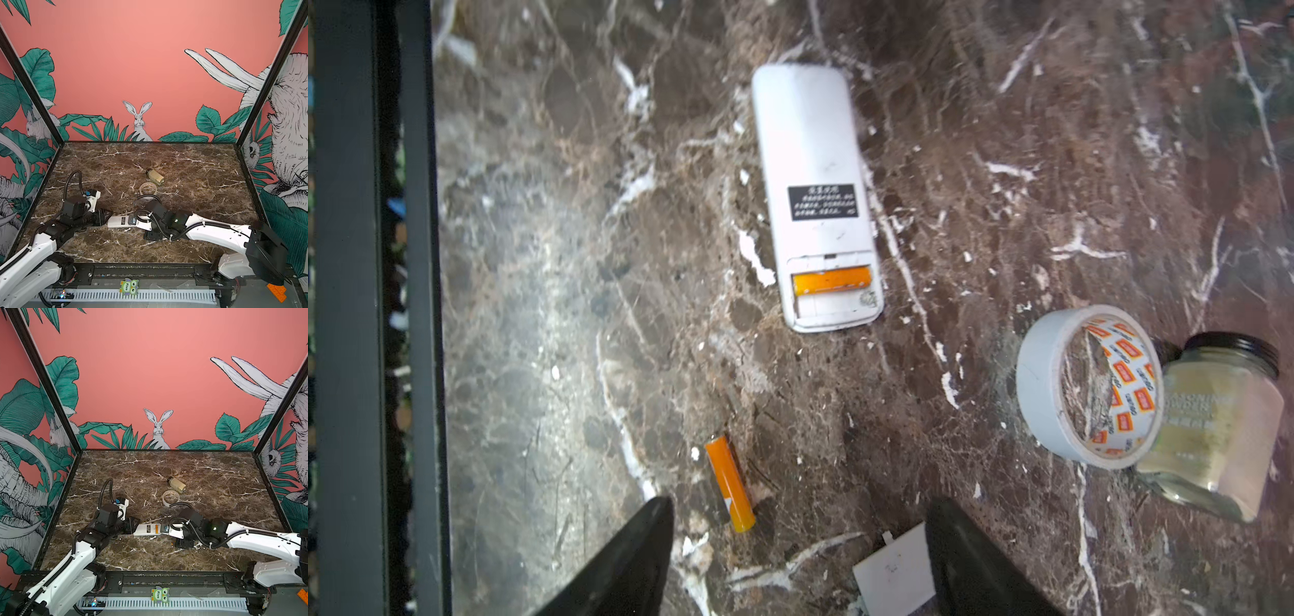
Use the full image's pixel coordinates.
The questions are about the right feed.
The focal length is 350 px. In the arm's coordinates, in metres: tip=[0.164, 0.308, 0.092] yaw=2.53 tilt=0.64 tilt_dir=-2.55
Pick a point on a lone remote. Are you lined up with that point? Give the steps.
Lone remote: at (809, 159)
Spot straight below the gripper: (751, 448)
Gap right in the image ≈ 0.026 m
Gap up in the image ≈ 0.138 m
Image right, in the arm's axes = (cos(yaw), sin(yaw)) = (cos(2.53), sin(2.53)) = (-0.819, 0.574)
Image up, in the arm's axes = (-sin(yaw), cos(yaw)) = (-0.574, -0.819)
Move = gap right * image right + gap up * image up = 0.026 * (-0.819, 0.574) + 0.138 * (-0.574, -0.819) = (-0.101, -0.098) m
Target = tip + move = (0.164, 0.308) + (-0.101, -0.098) = (0.063, 0.210) m
Distance to move = sqrt((-0.101)^2 + (-0.098)^2) = 0.141 m
Lined up (within 0.02 m)? 0.141 >= 0.02, so no
